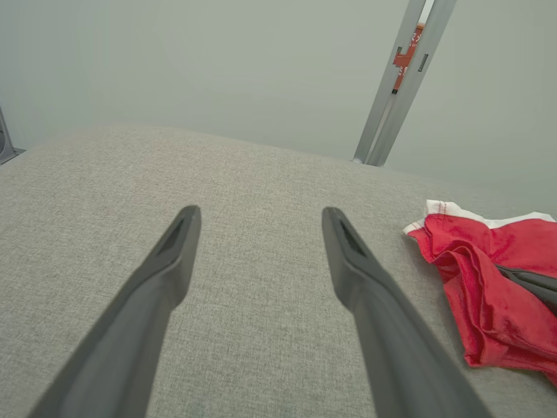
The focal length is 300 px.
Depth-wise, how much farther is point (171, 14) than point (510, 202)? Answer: That's about 162 mm.
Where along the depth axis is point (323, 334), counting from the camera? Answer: Its depth is about 212 mm.
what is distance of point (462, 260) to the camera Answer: The camera is 236 mm from point (462, 260).
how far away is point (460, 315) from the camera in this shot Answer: The camera is 228 mm from point (460, 315).
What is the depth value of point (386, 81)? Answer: Estimated at 668 mm.
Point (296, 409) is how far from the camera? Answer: Approximately 175 mm.
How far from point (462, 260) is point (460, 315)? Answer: About 40 mm apart.
